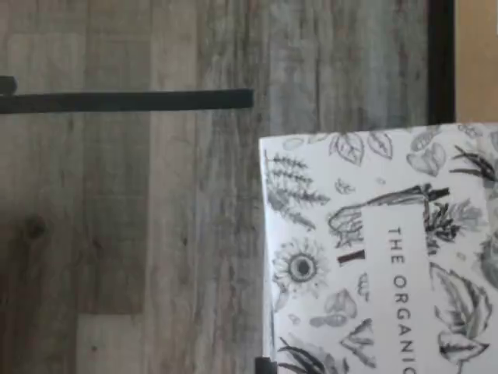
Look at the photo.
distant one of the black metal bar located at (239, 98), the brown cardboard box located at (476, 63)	The black metal bar.
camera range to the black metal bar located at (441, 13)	43.7 cm.
